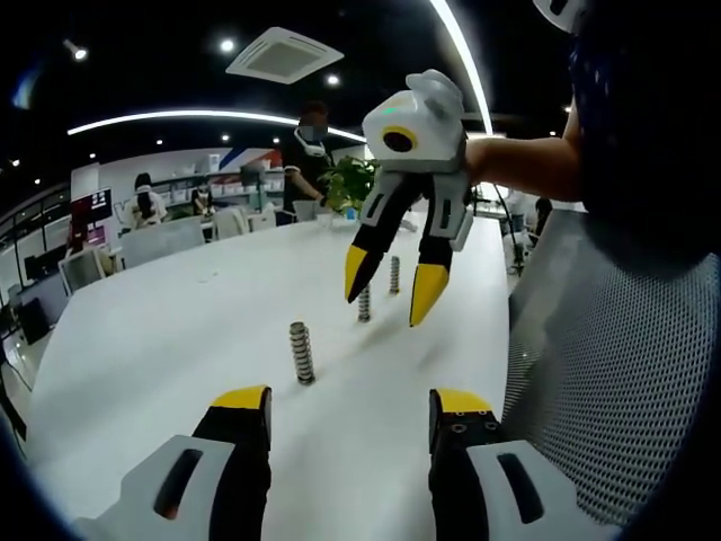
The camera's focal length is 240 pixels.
Could you check if the spot at pixel (x=299, y=300) is closer to the camera than 9 inches? True or false? Answer: false
checking depth order, the spot at pixel (x=500, y=161) or the spot at pixel (x=276, y=218) nearer the camera? Answer: spot at pixel (x=500, y=161)
Could you estimate how far the spot at pixel (x=474, y=434) is from the camera, in inches? Just the number. Answer: 2.5
Which sits closer to the camera, the spot at pixel (x=398, y=291) or the spot at pixel (x=177, y=148), in this frame? Answer: spot at pixel (x=398, y=291)
Looking at this photo, what's the depth of the spot at pixel (x=497, y=122), in inches? Just the number. Answer: 128.5
I want to know how far the spot at pixel (x=474, y=434) is from the spot at pixel (x=177, y=148). Give it in inches. Just the number. Answer: 209.1
Please compute the straight-line distance between the spot at pixel (x=500, y=161) and the spot at pixel (x=398, y=291). Give it in inches. Just the number. Answer: 9.7
